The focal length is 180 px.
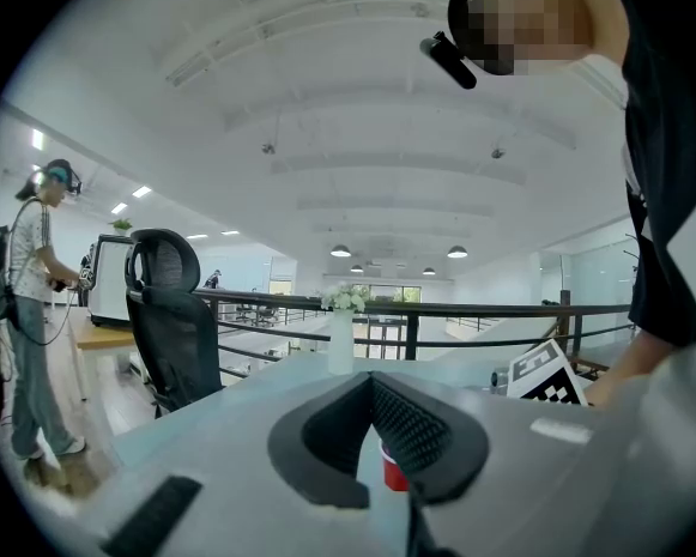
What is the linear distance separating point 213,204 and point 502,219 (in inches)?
252.83

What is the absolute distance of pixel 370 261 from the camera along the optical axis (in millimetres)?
6504

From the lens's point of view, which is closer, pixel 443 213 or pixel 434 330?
pixel 443 213

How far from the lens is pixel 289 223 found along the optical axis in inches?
187.49

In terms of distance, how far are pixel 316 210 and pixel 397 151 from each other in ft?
8.944

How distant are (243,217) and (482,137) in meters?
4.488

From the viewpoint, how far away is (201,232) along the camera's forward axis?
4963 millimetres

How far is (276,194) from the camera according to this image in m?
3.965

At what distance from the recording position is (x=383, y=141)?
8.971ft

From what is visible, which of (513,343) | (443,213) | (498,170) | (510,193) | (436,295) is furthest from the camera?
(436,295)

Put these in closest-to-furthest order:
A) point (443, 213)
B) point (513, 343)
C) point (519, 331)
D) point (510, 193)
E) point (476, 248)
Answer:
point (513, 343), point (519, 331), point (510, 193), point (443, 213), point (476, 248)

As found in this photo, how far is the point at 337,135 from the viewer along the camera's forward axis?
2708mm

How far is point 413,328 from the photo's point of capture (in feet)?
3.140

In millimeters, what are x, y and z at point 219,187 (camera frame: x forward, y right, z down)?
(2597, -2172, -1532)

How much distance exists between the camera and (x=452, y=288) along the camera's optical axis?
5.923m

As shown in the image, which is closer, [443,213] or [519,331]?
[519,331]

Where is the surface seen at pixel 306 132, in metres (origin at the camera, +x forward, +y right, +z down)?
(2.624, -0.758, -2.483)

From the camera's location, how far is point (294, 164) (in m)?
3.457

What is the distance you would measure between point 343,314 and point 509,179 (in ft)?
14.609

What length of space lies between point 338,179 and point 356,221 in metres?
1.667

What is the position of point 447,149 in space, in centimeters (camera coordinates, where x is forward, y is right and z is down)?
(256.2, 170.2, -233.9)

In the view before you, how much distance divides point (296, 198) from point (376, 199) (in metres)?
2.164

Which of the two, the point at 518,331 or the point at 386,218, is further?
the point at 386,218
